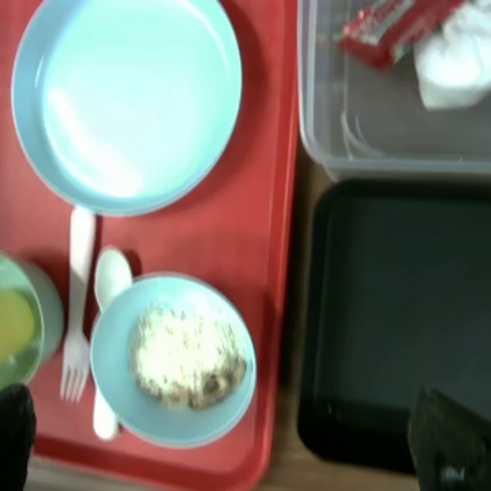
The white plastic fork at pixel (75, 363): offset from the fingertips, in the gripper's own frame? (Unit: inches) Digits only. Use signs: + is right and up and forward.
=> (-5, -7, +9)
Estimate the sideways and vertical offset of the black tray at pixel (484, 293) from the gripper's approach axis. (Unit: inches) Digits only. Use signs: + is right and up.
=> (+7, -3)
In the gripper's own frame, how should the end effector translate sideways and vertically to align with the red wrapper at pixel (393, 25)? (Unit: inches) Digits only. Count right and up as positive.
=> (+4, +3)
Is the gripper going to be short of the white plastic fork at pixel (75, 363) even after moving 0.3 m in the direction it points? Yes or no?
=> No.
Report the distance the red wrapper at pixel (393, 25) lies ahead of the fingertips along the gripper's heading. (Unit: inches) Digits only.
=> 9
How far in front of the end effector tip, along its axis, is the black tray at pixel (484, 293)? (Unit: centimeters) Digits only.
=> 18
